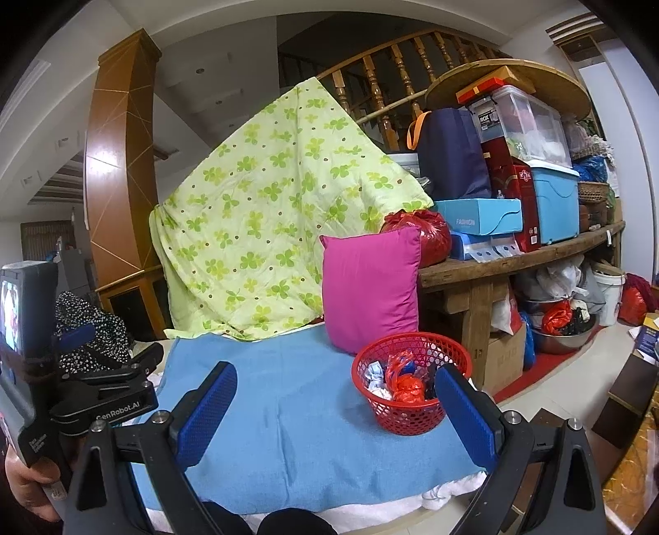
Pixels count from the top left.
depth of pixel [327, 104]
Answer in inches. Leave out the unit. Answer: 44
Estimate the distance between the camera and pixel [155, 315]. Answer in inches. Leave out the unit. Answer: 44
Next: depth of the red mat seen at [531, 375] minus depth of the wooden shelf seen at [515, 259]. Answer in inches. Leave out the unit. Answer: 10
how far away is pixel [423, 225] from the camera in this shot
Answer in inches. Leave out the unit. Answer: 26
How far does the camera sit from pixel [284, 79], in inches? Leave out the unit. Answer: 111
